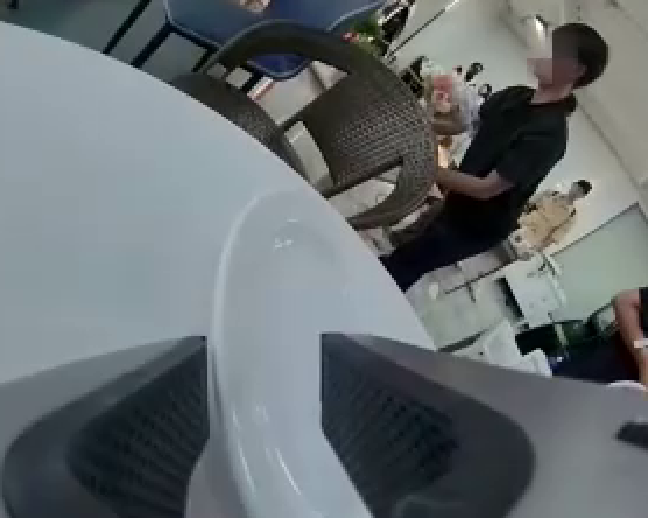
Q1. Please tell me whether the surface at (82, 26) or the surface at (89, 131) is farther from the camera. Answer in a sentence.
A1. That would be the surface at (82, 26).

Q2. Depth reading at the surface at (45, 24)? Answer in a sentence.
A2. The surface at (45, 24) sits about 77.9 centimeters away.

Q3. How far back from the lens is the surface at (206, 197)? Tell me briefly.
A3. Around 15.6 centimeters.

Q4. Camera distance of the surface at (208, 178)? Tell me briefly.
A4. 16.0 centimeters.

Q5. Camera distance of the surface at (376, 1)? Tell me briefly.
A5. Close to 79.7 centimeters.

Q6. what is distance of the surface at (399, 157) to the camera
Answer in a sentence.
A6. The depth is 75.9 centimeters.

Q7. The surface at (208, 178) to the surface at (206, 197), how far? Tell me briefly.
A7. 1.1 centimeters

